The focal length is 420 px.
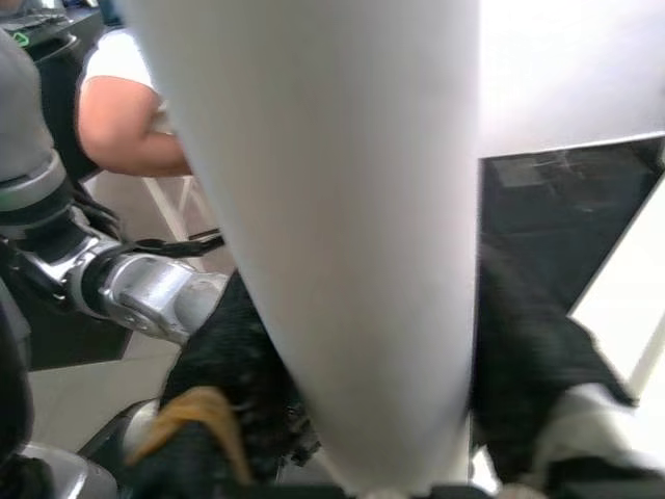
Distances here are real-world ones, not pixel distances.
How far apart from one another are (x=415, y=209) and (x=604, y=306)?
309 mm

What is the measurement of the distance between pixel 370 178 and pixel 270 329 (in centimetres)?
2.6

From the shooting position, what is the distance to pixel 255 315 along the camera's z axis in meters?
0.064

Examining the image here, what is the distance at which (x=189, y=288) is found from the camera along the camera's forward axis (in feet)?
0.948

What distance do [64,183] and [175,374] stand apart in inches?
13.00

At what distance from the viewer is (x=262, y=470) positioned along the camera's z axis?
61 millimetres

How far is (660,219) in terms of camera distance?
0.363 meters

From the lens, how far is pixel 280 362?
0.063 metres

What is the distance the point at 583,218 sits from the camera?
390mm

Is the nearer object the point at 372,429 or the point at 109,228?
the point at 372,429

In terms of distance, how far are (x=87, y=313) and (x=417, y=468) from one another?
33.7 cm

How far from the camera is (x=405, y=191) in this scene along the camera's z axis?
0.061 m

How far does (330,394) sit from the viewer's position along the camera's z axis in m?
0.062

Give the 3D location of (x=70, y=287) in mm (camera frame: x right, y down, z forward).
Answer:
(-209, 34, 332)

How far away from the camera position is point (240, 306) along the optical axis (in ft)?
0.213

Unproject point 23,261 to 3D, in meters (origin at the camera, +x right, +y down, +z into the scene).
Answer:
(-0.246, 0.013, 0.332)

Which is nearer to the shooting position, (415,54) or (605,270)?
(415,54)

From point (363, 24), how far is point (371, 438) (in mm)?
59

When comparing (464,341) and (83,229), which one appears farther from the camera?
(83,229)

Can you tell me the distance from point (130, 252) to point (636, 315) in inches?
15.00

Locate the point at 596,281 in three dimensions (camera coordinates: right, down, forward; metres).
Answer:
(0.206, 0.028, 0.325)
